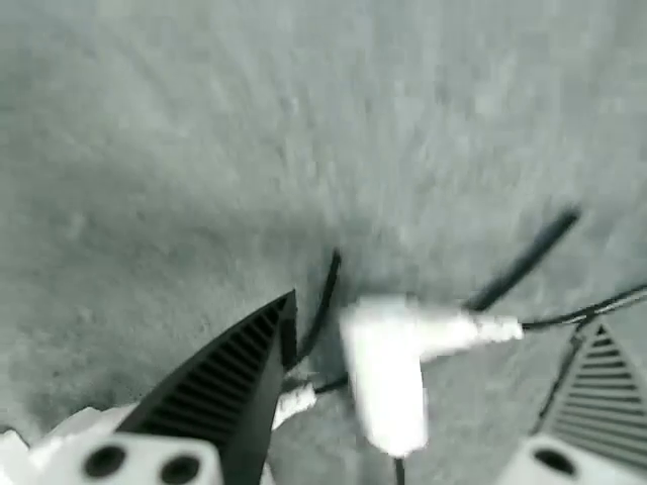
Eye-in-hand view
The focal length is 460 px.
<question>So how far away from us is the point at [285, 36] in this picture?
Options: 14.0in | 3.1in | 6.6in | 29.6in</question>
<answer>6.6in</answer>
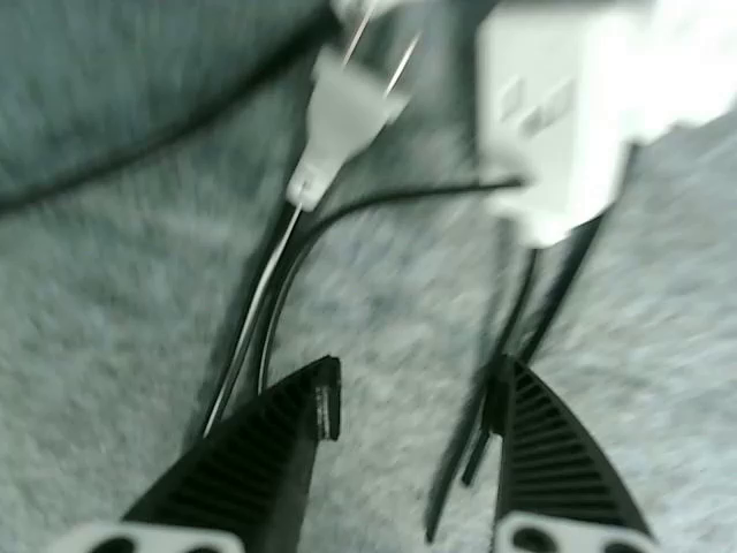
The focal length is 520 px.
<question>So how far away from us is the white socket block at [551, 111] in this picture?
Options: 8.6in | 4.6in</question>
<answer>4.6in</answer>
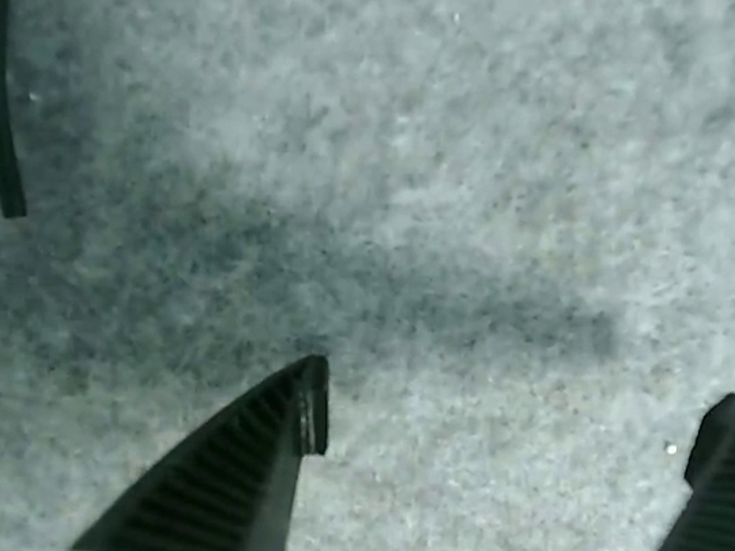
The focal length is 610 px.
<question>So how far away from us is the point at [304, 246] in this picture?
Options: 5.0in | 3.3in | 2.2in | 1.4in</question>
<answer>5.0in</answer>
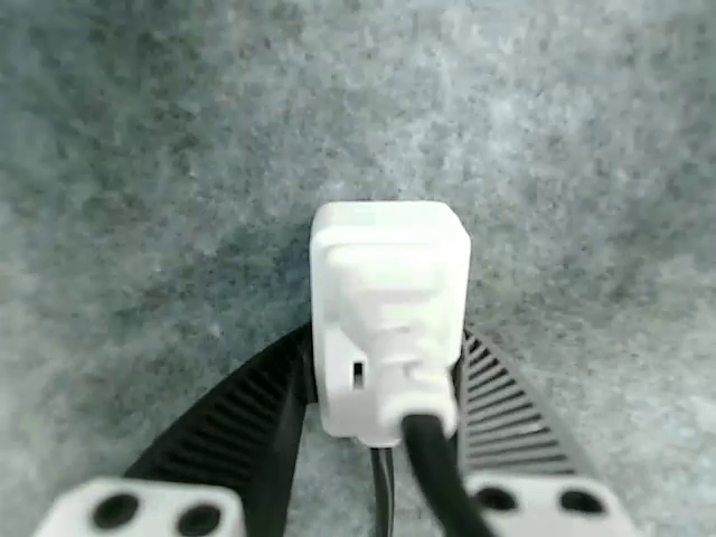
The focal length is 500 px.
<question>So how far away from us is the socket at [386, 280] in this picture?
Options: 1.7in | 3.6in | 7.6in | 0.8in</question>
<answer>3.6in</answer>
